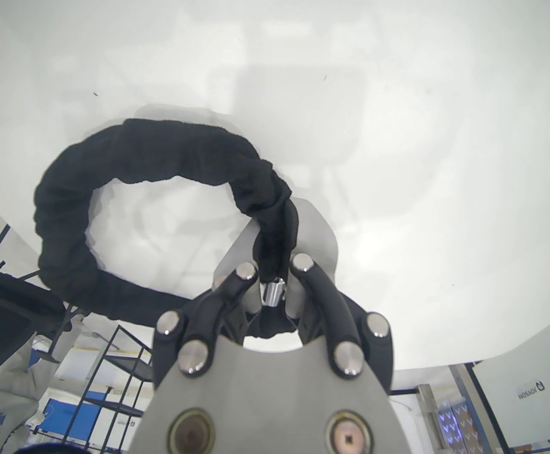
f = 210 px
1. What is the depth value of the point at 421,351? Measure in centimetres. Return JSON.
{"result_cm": 28.6}
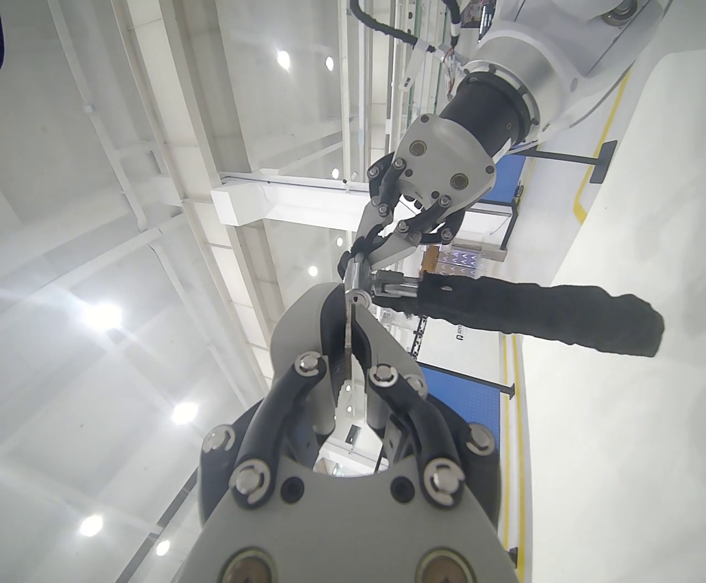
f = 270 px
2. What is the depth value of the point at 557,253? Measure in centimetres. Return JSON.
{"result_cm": 233.7}
